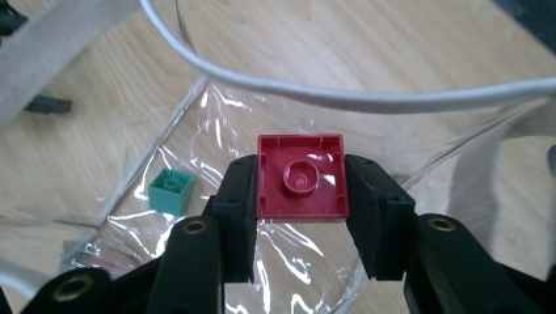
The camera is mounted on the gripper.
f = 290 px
Between the small red square plastic brick at (302, 177) and the teal square brick at (171, 190), the distance is 0.19 meters.
Of the small red square plastic brick at (302, 177) and the teal square brick at (171, 190), the camera is closer to the small red square plastic brick.
The distance from the spot at pixel (95, 190) to the spot at pixel (131, 158) is 0.05 meters.
Relative to the camera, the spot at pixel (131, 158) sits at a depth of 0.30 meters.
